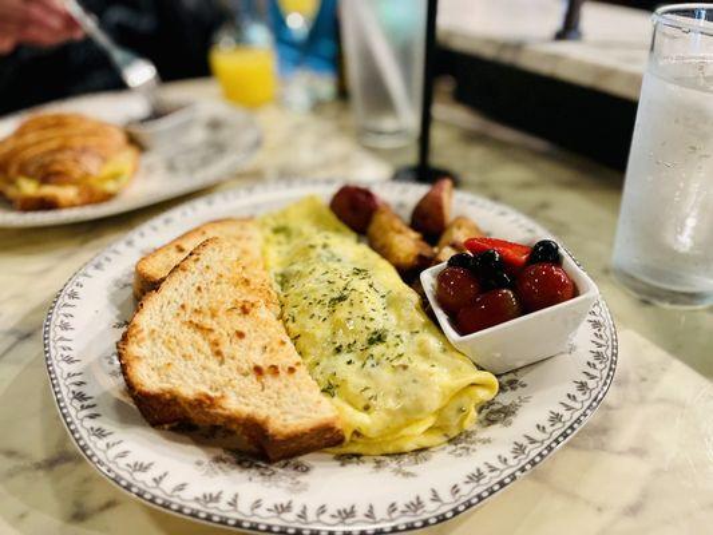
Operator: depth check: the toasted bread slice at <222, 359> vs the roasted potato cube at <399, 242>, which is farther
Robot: The roasted potato cube
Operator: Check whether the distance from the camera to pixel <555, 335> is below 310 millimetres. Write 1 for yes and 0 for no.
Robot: 0
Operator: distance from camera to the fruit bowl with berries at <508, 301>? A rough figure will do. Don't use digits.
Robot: Four hundred twenty-six millimetres
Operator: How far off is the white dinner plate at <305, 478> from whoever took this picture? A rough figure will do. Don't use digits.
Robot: Three hundred ninety-two millimetres
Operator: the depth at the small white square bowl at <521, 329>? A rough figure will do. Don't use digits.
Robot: Four hundred twenty-three millimetres
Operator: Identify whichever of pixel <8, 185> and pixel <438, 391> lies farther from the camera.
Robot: Pixel <8, 185>
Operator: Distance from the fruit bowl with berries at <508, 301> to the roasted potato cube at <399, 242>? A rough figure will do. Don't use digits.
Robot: One hundred seventeen millimetres
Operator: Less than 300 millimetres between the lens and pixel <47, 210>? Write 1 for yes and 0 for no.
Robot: 0
